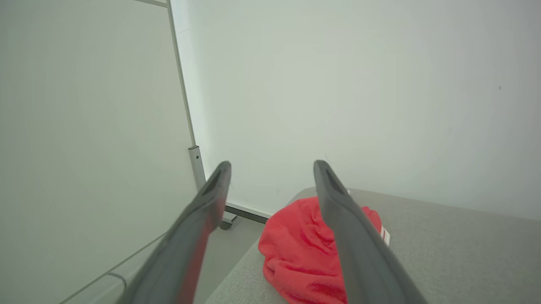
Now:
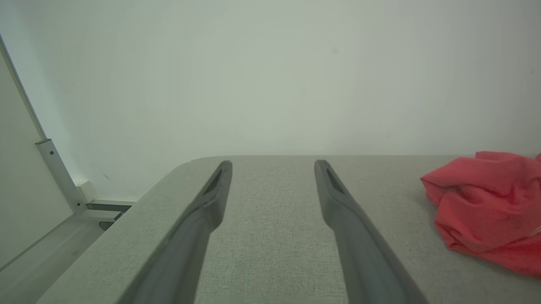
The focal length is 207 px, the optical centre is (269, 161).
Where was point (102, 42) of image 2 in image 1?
[253, 71]
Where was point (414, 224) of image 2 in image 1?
out of view
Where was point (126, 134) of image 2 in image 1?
[255, 150]
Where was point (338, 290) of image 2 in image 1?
out of view
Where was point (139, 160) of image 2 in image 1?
[261, 174]
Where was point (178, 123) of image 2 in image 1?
[304, 147]
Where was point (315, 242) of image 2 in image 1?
out of view
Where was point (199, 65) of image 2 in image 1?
[338, 95]
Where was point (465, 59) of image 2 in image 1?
out of view
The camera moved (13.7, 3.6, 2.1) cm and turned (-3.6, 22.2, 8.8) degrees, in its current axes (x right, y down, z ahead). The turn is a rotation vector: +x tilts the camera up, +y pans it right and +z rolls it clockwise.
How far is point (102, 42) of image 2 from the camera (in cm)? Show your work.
Match in image 1: (253, 71)
Lens distortion: too large to triangulate
Estimated depth ≈ 61.9 cm
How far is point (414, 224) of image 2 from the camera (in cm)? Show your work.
Match in image 1: out of view, so can't triangulate
Estimated depth ≈ 28.2 cm
